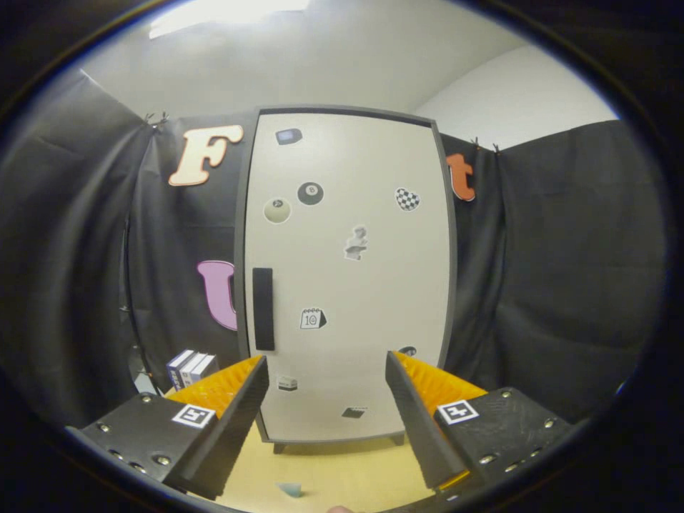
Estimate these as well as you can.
- measured depth of the black vertical handle at [263, 309]: 32.2 centimetres
- farther object (the spot at pixel [381, 270] | the spot at pixel [135, 236]): the spot at pixel [135, 236]
- line length the spot at pixel [135, 236] to the black vertical handle at [263, 309]: 84.6 centimetres
